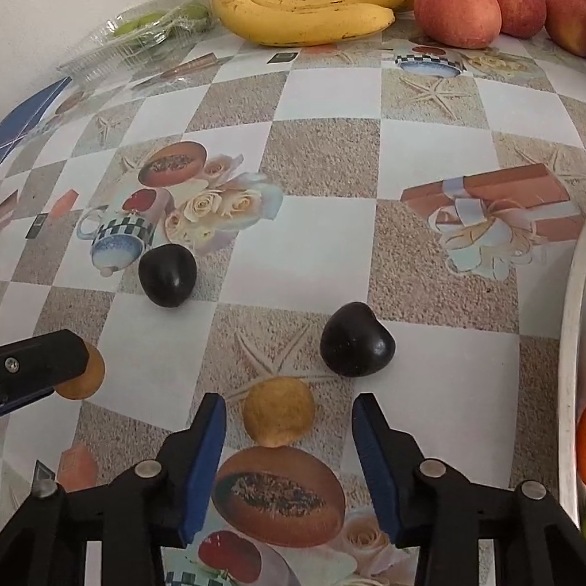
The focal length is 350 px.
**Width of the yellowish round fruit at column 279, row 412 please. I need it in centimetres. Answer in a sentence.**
To grasp the yellowish round fruit at column 279, row 412, the gripper must open about 2.7 cm.

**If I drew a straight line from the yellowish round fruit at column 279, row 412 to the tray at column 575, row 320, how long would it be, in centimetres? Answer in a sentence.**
The yellowish round fruit at column 279, row 412 and the tray at column 575, row 320 are 10.6 cm apart.

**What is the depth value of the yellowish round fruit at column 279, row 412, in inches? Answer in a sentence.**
The yellowish round fruit at column 279, row 412 lies at roughly 4.5 in from the camera.

